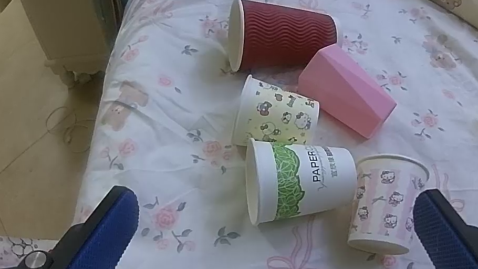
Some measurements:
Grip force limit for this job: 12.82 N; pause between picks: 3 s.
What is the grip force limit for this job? The grip force limit is 12.82 N.
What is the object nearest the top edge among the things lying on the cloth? It is a dark red cup with a wavy ribbed surface, lying on its side.
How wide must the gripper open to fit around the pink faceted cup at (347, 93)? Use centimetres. 5.9 cm
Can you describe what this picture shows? Several cups of different colours and patterns lie on a white floral cloth, with the dark blue fingers of a gripper at the bottom corners.
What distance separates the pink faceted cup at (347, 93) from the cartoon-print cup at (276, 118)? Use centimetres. 8.2 cm
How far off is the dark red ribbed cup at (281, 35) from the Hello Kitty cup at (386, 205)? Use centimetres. 20.7 cm
